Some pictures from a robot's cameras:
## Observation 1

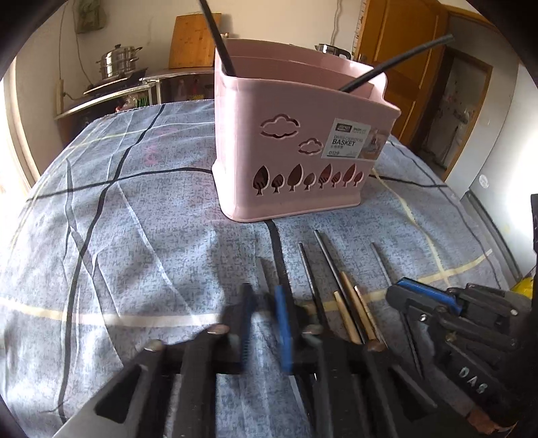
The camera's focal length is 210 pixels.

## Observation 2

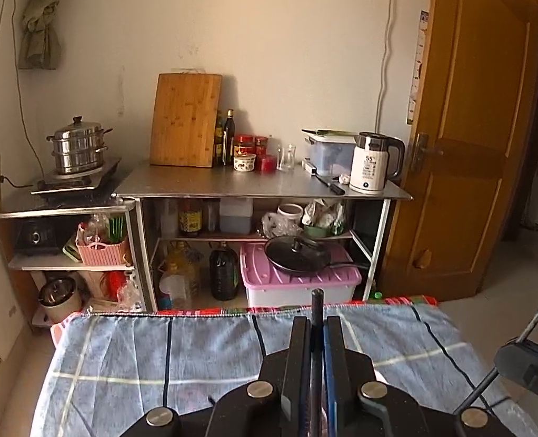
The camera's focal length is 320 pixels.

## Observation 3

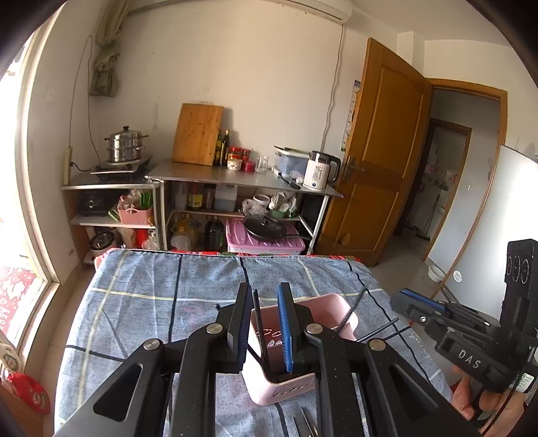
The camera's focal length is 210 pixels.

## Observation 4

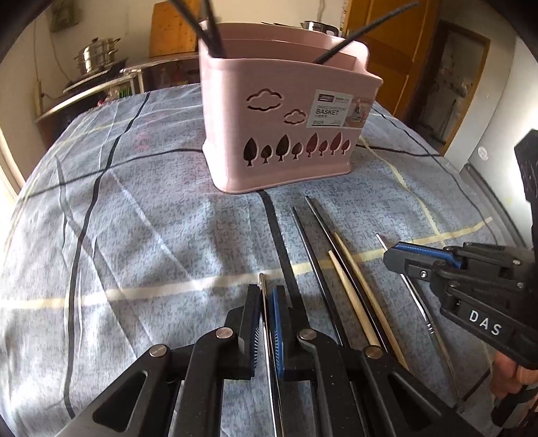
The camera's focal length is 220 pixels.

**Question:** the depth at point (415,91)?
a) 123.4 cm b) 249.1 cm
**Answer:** a

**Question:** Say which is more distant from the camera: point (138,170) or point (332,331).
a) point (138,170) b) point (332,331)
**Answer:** a

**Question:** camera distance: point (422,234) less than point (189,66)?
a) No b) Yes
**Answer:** b

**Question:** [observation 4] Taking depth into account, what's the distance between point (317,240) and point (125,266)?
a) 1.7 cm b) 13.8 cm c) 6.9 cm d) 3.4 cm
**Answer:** b

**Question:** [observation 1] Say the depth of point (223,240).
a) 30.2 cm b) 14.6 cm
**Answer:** b

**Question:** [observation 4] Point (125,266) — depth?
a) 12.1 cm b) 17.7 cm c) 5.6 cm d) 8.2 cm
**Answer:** a

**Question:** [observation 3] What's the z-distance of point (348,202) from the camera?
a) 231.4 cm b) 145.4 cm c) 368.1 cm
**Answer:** b

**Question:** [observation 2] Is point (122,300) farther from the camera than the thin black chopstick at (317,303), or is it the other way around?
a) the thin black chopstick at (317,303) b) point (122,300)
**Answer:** b

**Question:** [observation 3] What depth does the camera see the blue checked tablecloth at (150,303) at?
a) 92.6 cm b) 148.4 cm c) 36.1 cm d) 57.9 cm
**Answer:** c

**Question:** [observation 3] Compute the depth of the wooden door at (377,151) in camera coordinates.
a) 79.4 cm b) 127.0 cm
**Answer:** b

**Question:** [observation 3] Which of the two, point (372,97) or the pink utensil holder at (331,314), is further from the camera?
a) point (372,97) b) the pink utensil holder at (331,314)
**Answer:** a

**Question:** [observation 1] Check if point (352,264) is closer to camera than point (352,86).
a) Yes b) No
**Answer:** b

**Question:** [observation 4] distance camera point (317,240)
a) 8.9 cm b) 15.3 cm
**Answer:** b

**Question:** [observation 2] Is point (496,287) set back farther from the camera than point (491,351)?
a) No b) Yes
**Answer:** b

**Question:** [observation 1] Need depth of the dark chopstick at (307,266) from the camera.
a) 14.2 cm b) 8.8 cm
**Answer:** a

